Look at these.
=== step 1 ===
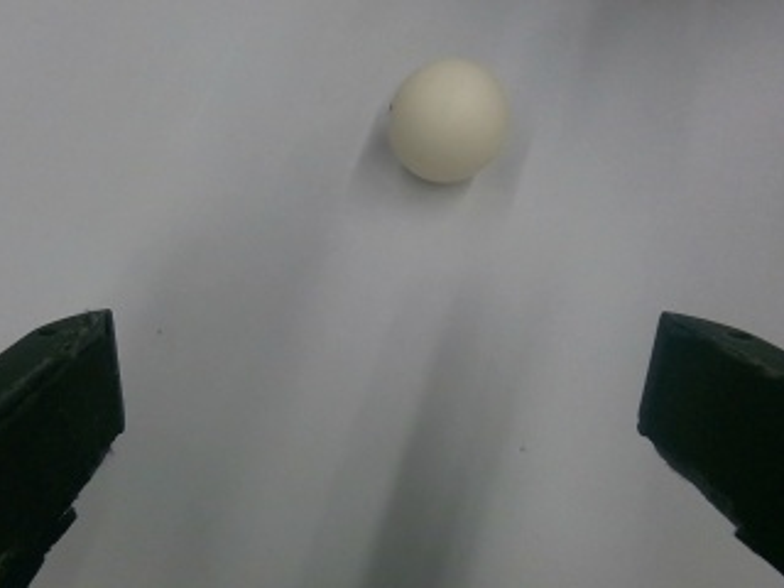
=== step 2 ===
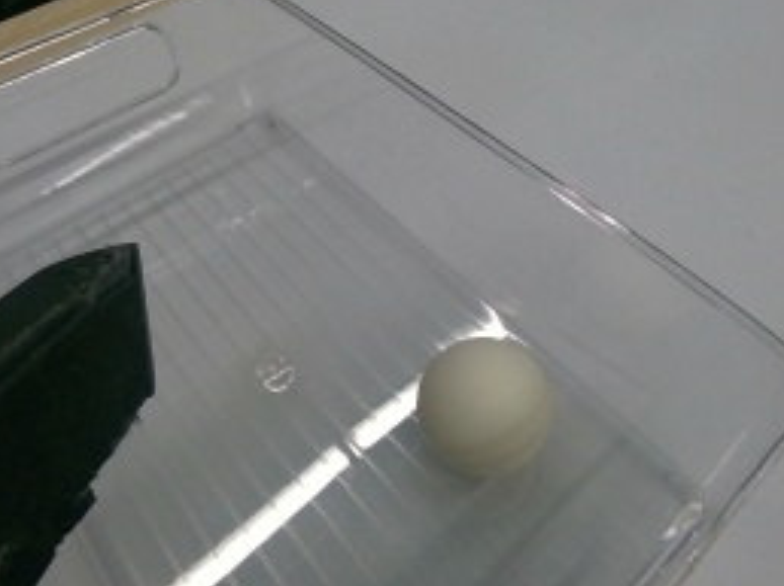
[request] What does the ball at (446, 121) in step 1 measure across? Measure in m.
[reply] 0.039
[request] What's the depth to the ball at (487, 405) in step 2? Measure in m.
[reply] 0.193
